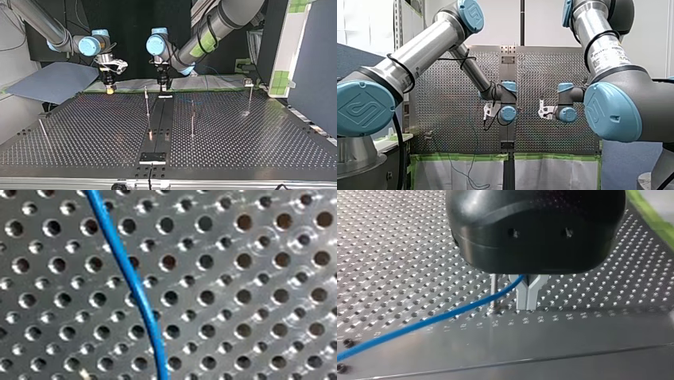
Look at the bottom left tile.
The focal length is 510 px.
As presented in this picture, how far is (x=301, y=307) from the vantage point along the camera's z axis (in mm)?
281

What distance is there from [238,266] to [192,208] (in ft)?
0.13

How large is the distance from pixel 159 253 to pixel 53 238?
0.187 ft

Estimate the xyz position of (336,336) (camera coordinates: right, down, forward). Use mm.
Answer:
(93, 29, 285)

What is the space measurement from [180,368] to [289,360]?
63 mm

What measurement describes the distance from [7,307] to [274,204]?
156mm

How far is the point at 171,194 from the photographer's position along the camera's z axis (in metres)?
0.27

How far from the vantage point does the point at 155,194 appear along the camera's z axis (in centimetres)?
26.7

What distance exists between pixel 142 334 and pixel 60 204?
8.5 centimetres

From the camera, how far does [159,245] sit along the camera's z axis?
27.6 cm

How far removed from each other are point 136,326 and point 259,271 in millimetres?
77

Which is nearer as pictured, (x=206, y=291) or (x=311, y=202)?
(x=311, y=202)

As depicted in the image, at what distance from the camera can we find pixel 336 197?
26.2cm

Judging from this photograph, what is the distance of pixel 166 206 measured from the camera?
0.27 m

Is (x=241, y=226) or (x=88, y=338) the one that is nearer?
(x=241, y=226)

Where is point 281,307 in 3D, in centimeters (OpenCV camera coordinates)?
(6.2, 1.2, 28.2)

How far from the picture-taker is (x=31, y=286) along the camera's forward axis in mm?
288

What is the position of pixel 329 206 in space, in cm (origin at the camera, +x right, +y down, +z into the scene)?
(8.1, -3.9, 26.4)

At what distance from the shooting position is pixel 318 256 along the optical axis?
0.899 ft

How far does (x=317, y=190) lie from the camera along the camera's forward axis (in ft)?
0.86

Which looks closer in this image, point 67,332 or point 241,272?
point 241,272
